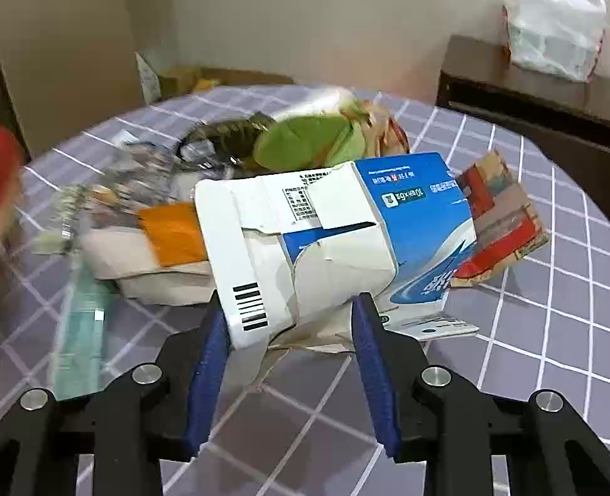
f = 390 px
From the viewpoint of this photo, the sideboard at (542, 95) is 61 cm away.
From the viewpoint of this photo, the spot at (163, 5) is 119 cm away.
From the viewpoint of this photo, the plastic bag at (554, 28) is 63 cm away.
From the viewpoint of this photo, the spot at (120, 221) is 19 cm away.
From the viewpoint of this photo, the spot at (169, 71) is 123 cm away.
